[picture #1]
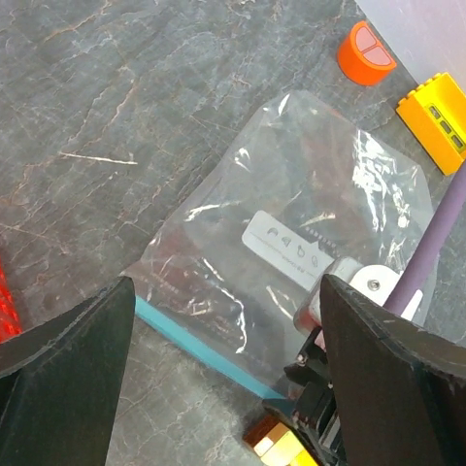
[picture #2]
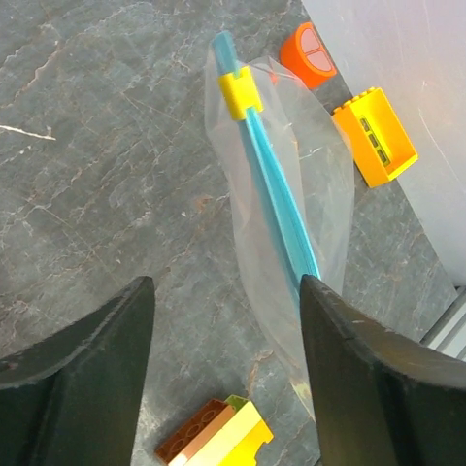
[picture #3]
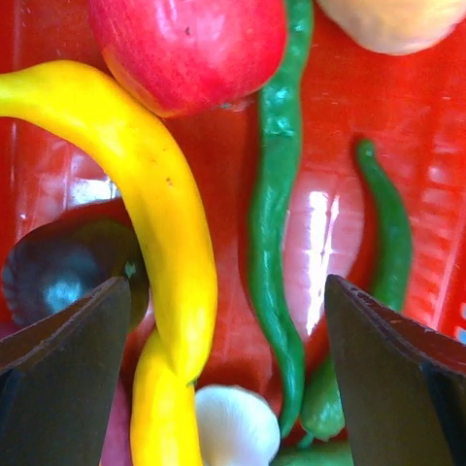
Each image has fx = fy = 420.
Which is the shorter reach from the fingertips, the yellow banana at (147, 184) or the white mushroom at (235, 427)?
the yellow banana
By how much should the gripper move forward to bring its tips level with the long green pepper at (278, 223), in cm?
6.0 centimeters
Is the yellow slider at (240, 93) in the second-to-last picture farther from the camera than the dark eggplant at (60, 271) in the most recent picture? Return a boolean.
false
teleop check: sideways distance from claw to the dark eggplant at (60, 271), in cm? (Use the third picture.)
left by 6.7 centimeters
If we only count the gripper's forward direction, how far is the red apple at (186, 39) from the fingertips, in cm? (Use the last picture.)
5.8 centimeters
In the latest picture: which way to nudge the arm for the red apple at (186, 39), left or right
left
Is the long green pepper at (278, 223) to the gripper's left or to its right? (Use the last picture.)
right
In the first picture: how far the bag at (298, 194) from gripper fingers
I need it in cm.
29.3 centimeters
